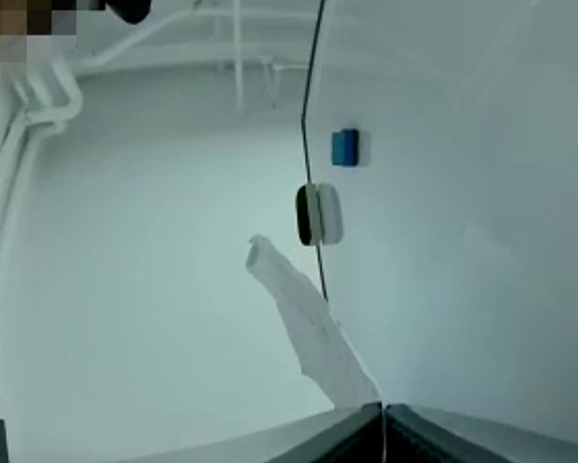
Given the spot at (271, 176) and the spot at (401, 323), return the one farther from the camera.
the spot at (271, 176)

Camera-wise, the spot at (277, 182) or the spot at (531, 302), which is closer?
the spot at (531, 302)

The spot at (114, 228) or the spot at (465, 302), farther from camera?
the spot at (114, 228)

